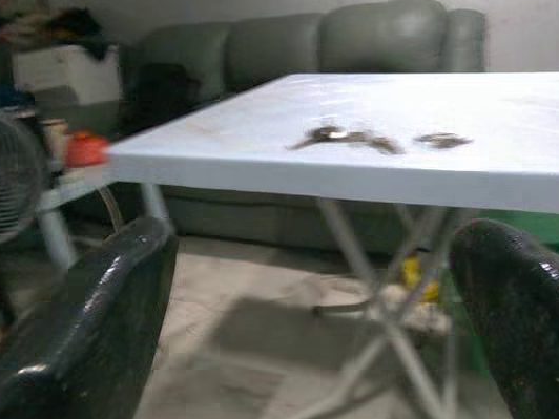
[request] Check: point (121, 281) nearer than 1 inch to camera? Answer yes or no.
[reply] no
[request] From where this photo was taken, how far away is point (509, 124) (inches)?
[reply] about 20.8 inches
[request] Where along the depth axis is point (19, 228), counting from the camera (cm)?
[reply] about 79.1 centimetres
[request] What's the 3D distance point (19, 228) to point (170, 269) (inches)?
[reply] about 32.7 inches
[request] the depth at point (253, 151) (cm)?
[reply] about 51.9 centimetres
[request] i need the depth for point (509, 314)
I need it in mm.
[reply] about 77 millimetres
